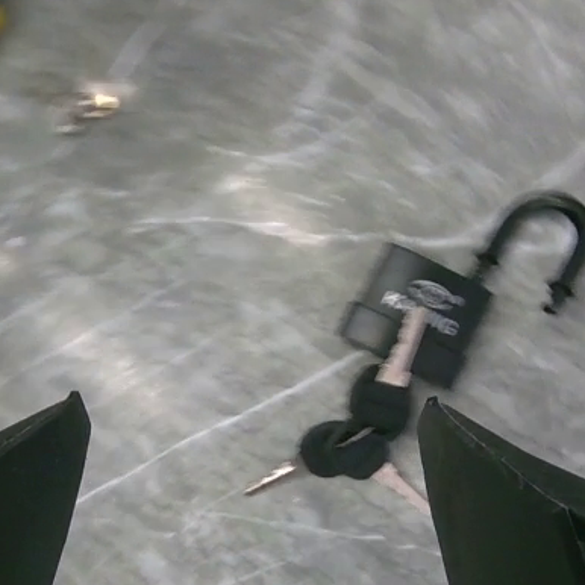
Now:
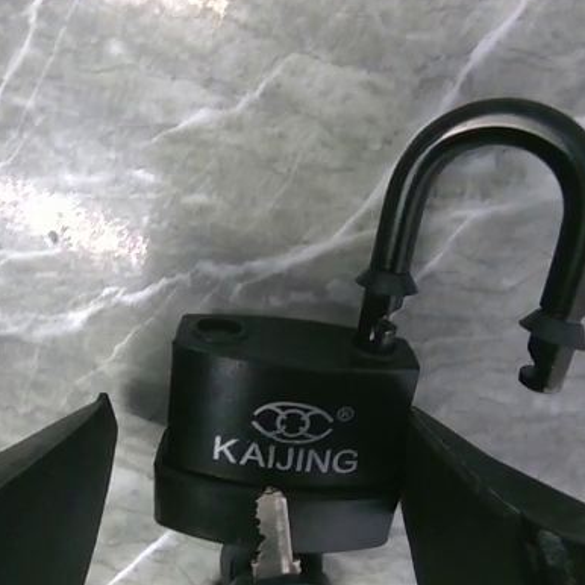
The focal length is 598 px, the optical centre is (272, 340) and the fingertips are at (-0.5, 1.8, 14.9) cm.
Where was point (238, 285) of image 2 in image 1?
[405, 247]
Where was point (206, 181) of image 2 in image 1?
[411, 195]
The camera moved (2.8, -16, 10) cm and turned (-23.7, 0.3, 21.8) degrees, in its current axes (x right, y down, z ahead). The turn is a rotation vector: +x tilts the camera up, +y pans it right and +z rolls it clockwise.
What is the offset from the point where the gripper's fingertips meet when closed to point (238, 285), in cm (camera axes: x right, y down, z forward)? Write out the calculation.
In image 1: (405, 247)
Lens distortion: small
With the camera's turn undone = (405, 247) rotated by (23.7, -0.3, -21.8) degrees = (321, -90)
Disparity in y = -90 − 285 = -375 px
Pixels from centre = -90 − 340 = -430 px
Depth = (focal length × move down − pixels from centre × move ahead) ÷ disparity = (598 × (-16) − (-430) × 10) ÷ (-375) = (-9568 − (-4300)) ÷ (-375) = -5268 ÷ (-375) = 14.0 cm
Right of the camera = (x − centre x) × depth ÷ focal length = (238 − 272) × 14.0 ÷ 598 = -0.8 cm
Down from the camera = (y − centre y) × depth ÷ focal length = (285 − 340) × 14.0 ÷ 598 = -1.3 cm
Offset = (right, down, depth) − fingertips = (-0.8, -1.3, 14.0) − (-0.5, 1.8, 14.9) = (-0.3, -3.1, -0.9) cm
Is that point where the fingertips would close? no
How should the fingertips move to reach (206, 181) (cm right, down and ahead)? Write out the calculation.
In image 1: (411, 195)
Lens distortion: small
With the camera's turn undone = (411, 195) rotated by (23.7, -0.3, -21.8) degrees = (307, -166)
Disparity in y = -166 − 181 = -347 px
Pixels from centre = -166 − 340 = -506 px
Depth = (focal length × move down − pixels from centre × move ahead) ÷ disparity = (598 × (-16) − (-506) × 10) ÷ (-347) = (-9568 − (-5060)) ÷ (-347) = -4508 ÷ (-347) = 13.0 cm
Right of the camera = (x − centre x) × depth ÷ focal length = (206 − 272) × 13.0 ÷ 598 = -1.4 cm
Down from the camera = (y − centre y) × depth ÷ focal length = (181 − 340) × 13.0 ÷ 598 = -3.5 cm
Offset = (right, down, depth) − fingertips = (-1.4, -3.5, 13.0) − (-0.5, 1.8, 14.9) = (-0.9, -5.3, -1.9) cm
Is that point where the fingertips would close? no
